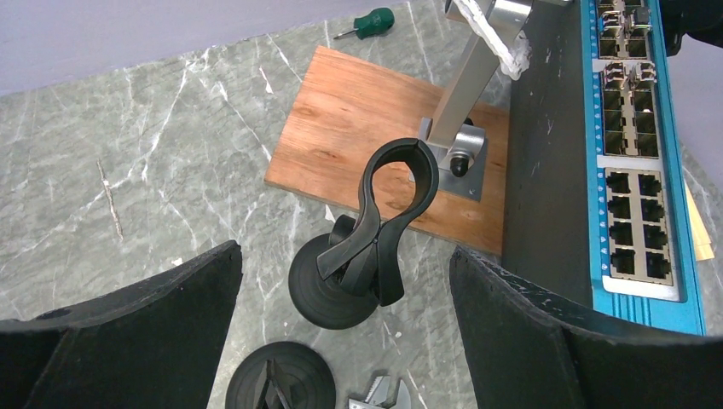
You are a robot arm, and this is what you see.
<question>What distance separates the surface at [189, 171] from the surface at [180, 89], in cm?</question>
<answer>11.8cm</answer>
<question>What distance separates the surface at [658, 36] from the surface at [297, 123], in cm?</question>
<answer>36.6cm</answer>
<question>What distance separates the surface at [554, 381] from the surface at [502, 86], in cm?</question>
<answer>58.4cm</answer>
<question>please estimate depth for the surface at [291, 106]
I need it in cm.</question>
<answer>49.6cm</answer>
